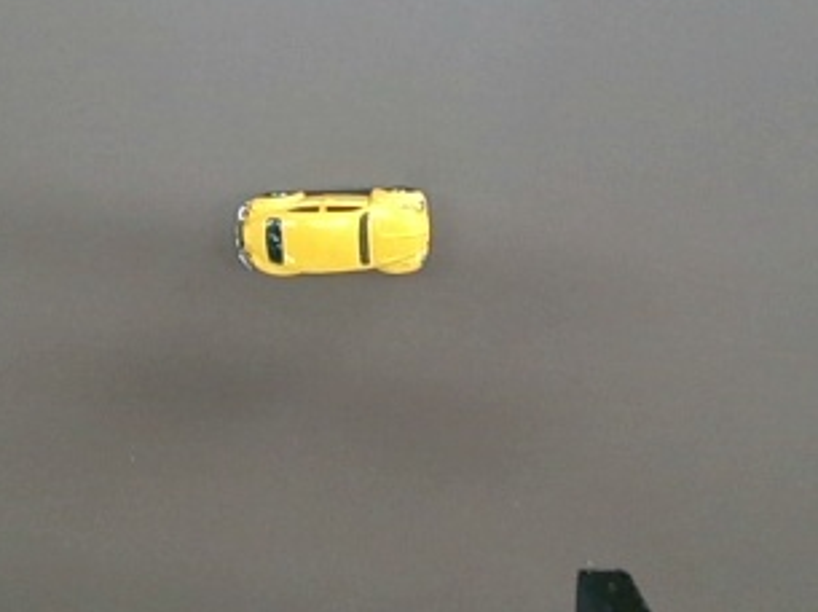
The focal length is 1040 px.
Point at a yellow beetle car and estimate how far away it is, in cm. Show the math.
Position in the image: (333, 229)
Endpoints: (236, 234), (429, 229)
Span in the image = sqrt((429 - 236)^2 + (234 - 229)^2) = 193 px
True span ≈ 10.9 cm
Depth = focal length * true span / span in the image = 1040 * 10.9 / 193 = 58.7 cm
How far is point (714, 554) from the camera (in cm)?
64.1
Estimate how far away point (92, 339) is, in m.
0.618
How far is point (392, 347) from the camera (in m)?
0.618
